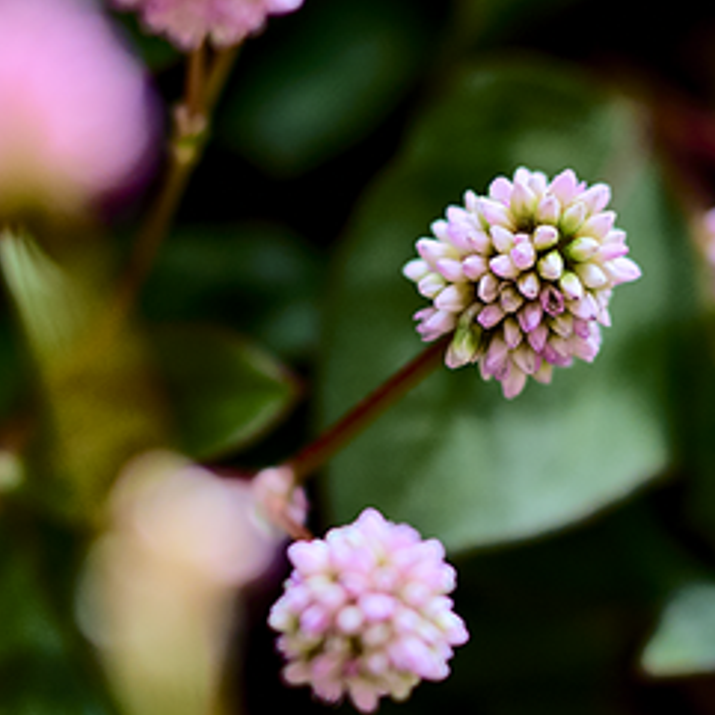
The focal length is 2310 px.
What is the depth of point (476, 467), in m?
0.100
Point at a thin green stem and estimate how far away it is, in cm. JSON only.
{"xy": [179, 161], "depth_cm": 9.3}
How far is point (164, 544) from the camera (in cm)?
10.4
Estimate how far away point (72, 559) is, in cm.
10.9
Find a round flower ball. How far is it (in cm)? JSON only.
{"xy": [523, 277], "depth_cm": 7.9}
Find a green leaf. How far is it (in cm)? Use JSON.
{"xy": [458, 410], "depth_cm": 9.9}
